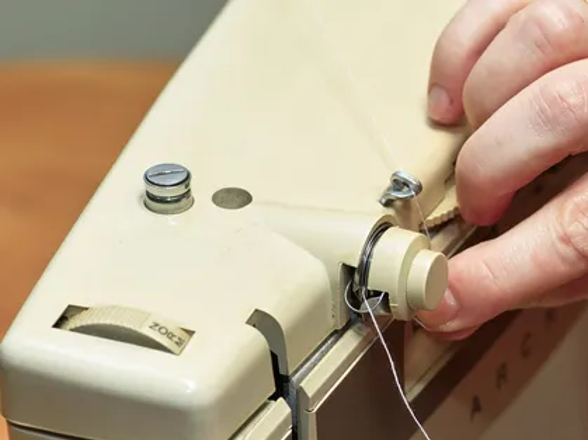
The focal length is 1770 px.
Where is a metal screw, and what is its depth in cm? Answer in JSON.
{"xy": [167, 188], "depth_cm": 51.8}
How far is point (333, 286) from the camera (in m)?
0.519
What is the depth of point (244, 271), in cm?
50.5
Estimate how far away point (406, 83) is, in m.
0.593
